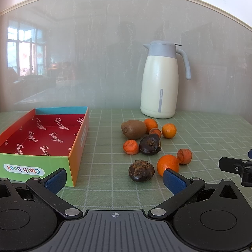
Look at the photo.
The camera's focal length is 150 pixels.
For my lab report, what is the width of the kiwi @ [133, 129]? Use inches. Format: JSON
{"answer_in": 2.3}
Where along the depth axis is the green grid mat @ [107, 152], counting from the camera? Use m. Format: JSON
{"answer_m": 0.307}
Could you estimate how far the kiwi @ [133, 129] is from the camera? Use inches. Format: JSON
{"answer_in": 13.1}
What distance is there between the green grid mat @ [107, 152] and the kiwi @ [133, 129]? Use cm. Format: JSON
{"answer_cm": 7.9}
